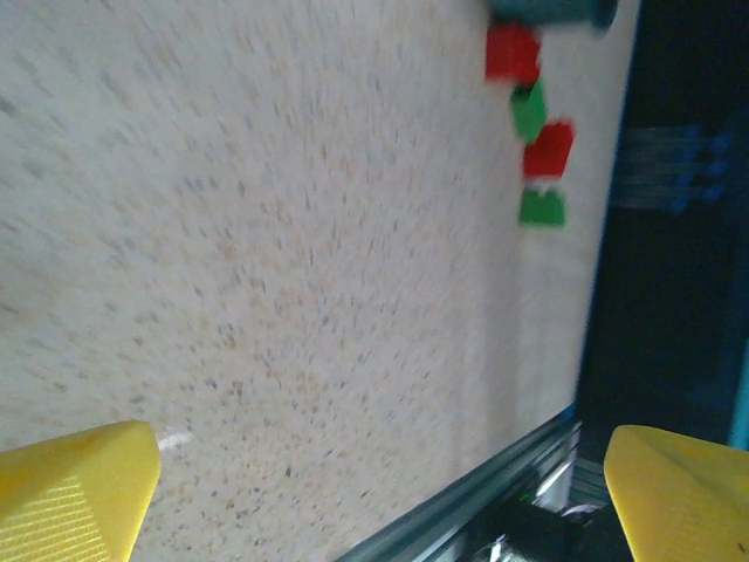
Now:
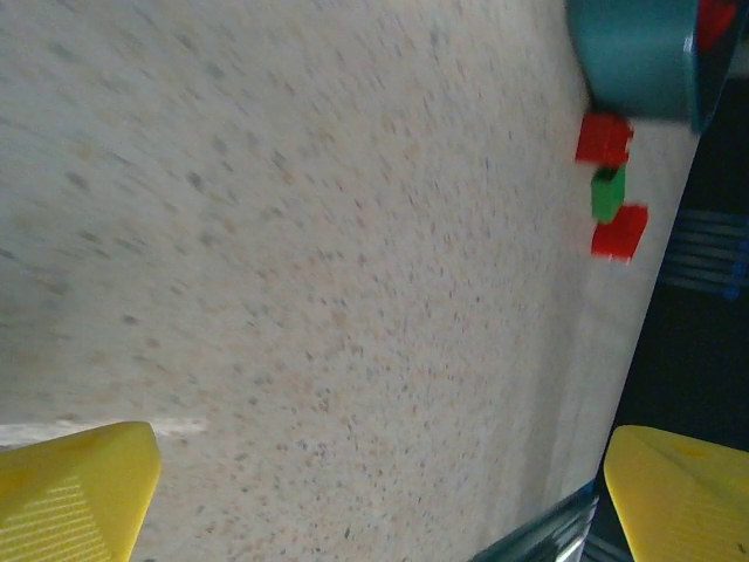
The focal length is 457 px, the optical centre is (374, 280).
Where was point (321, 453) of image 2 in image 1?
[237, 392]
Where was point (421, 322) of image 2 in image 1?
[331, 252]
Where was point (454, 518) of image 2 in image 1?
[415, 450]
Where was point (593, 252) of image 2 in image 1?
[525, 175]
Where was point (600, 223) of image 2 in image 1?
[527, 144]
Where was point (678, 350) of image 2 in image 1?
[636, 269]
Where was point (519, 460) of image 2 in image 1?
[479, 390]
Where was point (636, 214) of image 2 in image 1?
[560, 132]
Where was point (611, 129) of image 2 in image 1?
[515, 40]
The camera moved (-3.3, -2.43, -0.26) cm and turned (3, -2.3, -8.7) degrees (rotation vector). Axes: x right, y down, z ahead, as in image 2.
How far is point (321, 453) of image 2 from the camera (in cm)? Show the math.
Match in image 1: (237, 392)
Lens distortion: small
With the camera's turn undone = (237, 392) rotated by (-3, 2.3, 8.7) degrees = (238, 395)
Parallax in x = 238 - 321 = -83 px
Pixels from centre = 238 - 374 = -136 px
Depth = (focal length × move right - pixels from centre × move ahead) / parallax = (457 × (-3.3) - (-136) × (-0.26)) / (-83) = (-1508.1 - 35.36) / (-83) = -1543.46 / (-83) = 18.6 cm
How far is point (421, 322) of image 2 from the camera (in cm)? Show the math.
Match in image 1: (331, 252)
Lens distortion: small
With the camera's turn undone = (331, 252) rotated by (-3, 2.3, 8.7) degrees = (352, 271)
Parallax in x = 352 - 421 = -69 px
Pixels from centre = 352 - 374 = -22 px
Depth = (focal length × move right - pixels from centre × move ahead) / parallax = (457 × (-3.3) - (-22) × (-0.26)) / (-69) = (-1508.1 - 5.72) / (-69) = -1513.82 / (-69) = 21.9 cm
